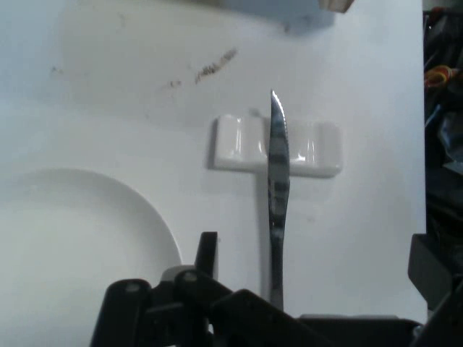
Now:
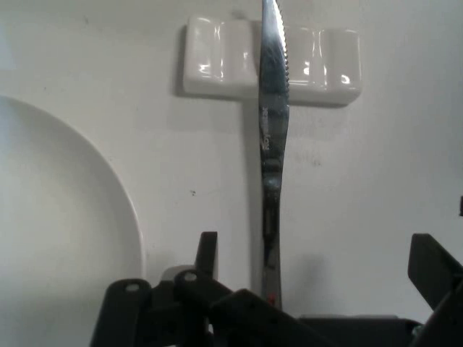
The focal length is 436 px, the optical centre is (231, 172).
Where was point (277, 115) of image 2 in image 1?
[281, 184]
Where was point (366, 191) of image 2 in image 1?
[349, 242]
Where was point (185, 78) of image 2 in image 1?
[216, 156]
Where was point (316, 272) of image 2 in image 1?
[311, 302]
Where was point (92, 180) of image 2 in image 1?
[149, 229]
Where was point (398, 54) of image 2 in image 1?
[371, 140]
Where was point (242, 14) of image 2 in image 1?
[257, 112]
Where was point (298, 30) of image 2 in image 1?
[297, 123]
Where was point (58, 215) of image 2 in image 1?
[123, 254]
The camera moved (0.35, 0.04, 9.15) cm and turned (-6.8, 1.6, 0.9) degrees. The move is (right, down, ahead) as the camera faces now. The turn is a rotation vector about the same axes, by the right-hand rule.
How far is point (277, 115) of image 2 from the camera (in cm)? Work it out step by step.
Same point in image 1: (281, 184)
Lens distortion: small
With the camera's turn undone = (281, 184) rotated by (6.8, -1.6, -0.9) degrees = (269, 131)
Disparity in y = 131 - 115 = 16 px
Pixels from centre = 131 - 172 = -41 px
Depth = (focal length * move down - pixels from centre * move ahead) / disparity = (436 * 0.04 - (-41) * 9.15) / 16 = (17.44 - (-375.15)) / 16 = 392.59 / 16 = 24.5 cm
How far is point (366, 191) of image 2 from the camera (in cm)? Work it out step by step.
Same point in image 1: (349, 242)
Lens distortion: small
With the camera's turn undone = (349, 242) rotated by (6.8, -1.6, -0.9) degrees = (335, 188)
Disparity in x = 335 - 366 = -31 px
Pixels from centre = 335 - 231 = 104 px
Depth = (focal length * move right - pixels from centre * move ahead) / disparity = (436 * 0.35 - 104 * 9.15) / (-31) = (152.6 - 951.6) / (-31) = -799 / (-31) = 25.8 cm
